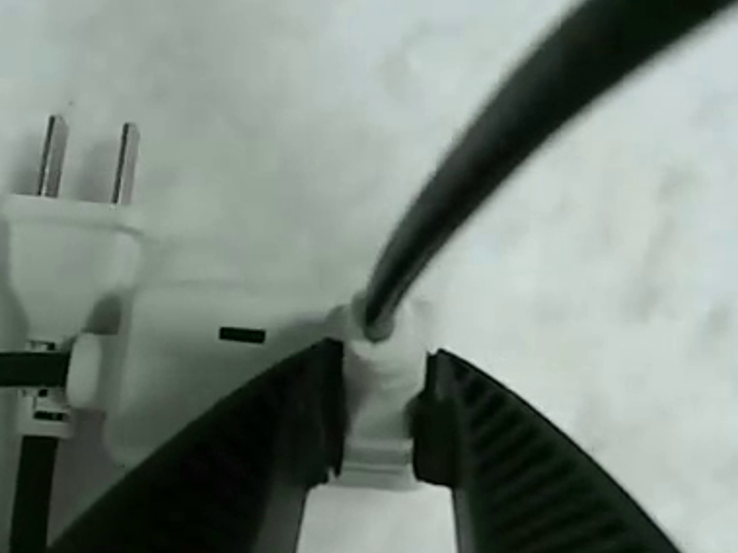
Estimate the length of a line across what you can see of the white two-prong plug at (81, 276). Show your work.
Real span ≈ 2.1 cm
Endpoints: (9, 279), (135, 274)
Span in the image = sqrt((135 - 9)^2 + (279 - 274)^2) = 126 px
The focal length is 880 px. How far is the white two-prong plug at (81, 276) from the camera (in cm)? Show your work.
Distance from the camera = focal length * real span / span in the image = 880 * 2.1 / 126 = 14.7 cm
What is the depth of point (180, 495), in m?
0.100
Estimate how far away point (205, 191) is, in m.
0.164
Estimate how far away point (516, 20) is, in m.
0.175
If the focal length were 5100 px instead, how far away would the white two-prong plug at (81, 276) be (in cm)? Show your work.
Distance from the camera = focal length * real span / span in the image = 5100 * 2.1 / 126 = 85.0 cm
